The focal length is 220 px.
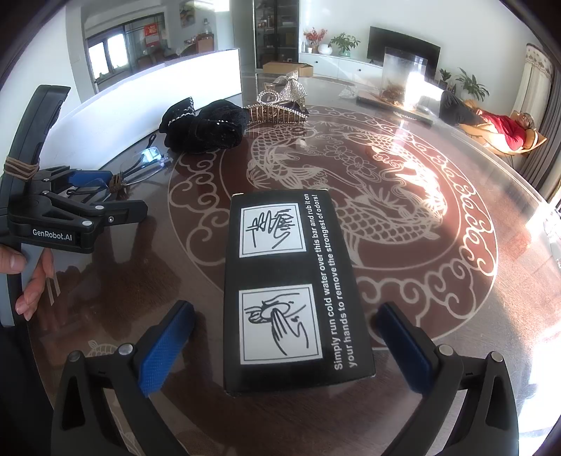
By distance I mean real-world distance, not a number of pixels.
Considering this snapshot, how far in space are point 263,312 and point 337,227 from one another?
0.181ft

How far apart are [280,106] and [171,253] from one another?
0.22 metres

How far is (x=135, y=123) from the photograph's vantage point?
23.0 cm

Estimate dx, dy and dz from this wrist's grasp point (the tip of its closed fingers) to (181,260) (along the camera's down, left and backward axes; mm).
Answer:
(-23, 71, -6)

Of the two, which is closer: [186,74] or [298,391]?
[298,391]

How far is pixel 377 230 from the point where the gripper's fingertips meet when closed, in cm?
8.3

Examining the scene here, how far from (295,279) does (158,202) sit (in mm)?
152

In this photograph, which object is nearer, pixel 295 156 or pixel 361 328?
pixel 361 328

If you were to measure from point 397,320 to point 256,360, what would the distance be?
0.219 ft

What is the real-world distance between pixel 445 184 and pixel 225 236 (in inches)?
9.30

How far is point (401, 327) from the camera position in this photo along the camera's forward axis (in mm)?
82

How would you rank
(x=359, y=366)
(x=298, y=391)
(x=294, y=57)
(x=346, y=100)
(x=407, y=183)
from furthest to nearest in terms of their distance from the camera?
1. (x=294, y=57)
2. (x=346, y=100)
3. (x=407, y=183)
4. (x=298, y=391)
5. (x=359, y=366)

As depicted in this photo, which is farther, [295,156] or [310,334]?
[295,156]

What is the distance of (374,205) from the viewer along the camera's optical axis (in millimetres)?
164

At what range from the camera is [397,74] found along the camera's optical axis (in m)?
0.27

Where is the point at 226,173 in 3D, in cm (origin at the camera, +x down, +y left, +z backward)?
(-6.2, 5.3, -18.9)

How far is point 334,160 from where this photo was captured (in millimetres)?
201

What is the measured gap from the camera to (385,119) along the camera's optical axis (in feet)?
0.94

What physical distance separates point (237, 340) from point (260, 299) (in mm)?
19

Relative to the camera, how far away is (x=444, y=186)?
0.613ft

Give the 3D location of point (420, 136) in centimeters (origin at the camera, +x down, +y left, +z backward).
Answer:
(-16.4, -21.5, -26.1)

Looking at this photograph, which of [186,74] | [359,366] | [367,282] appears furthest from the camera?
[186,74]

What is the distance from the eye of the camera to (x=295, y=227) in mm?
105

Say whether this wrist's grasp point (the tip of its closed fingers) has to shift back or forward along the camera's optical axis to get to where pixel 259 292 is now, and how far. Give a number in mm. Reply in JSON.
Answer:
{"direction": "back", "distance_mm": 43}

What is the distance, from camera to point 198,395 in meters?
0.09

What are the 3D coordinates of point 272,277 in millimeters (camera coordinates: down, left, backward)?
(15, 5, -90)

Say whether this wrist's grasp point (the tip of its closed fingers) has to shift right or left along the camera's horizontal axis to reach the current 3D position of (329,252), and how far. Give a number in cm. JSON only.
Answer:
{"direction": "right", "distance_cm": 1.9}
